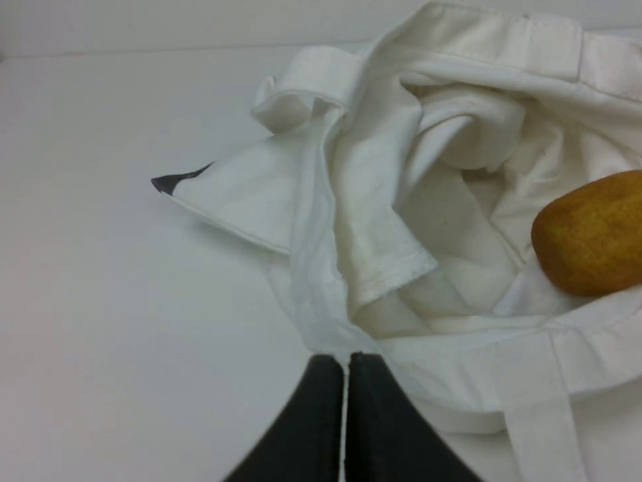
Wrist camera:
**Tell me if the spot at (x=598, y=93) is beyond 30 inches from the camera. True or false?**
false

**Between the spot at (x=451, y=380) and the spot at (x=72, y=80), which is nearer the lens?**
the spot at (x=451, y=380)

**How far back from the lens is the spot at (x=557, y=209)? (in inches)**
roughly 12.8 inches

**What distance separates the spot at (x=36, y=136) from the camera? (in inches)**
roughly 20.2 inches

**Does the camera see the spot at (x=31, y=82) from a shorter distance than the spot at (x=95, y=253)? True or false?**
false

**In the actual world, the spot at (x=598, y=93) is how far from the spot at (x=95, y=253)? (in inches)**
roughly 12.4 inches

